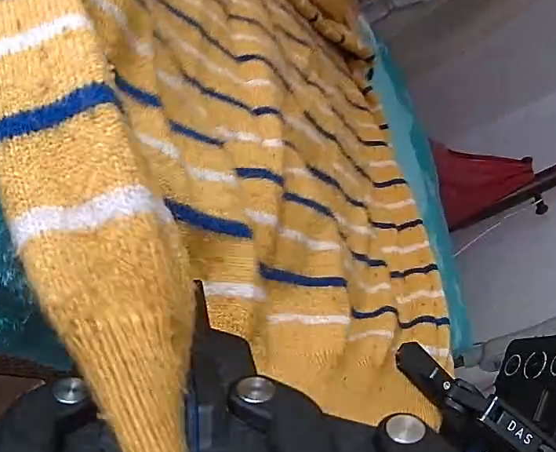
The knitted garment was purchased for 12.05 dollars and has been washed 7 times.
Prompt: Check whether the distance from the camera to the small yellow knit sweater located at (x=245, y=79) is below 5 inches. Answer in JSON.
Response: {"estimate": false}

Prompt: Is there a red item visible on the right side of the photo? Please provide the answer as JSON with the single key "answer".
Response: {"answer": "yes"}

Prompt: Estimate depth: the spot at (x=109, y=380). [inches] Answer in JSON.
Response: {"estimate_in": 3.1}

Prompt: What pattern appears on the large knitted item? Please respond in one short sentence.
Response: It has alternating blue and white stripes.

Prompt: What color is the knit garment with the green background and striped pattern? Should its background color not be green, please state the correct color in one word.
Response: Yellow

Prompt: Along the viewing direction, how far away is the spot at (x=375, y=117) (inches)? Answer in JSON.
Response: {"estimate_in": 18.0}

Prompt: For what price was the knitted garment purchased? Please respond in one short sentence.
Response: The knitted garment was purchased for 12.05 dollars.

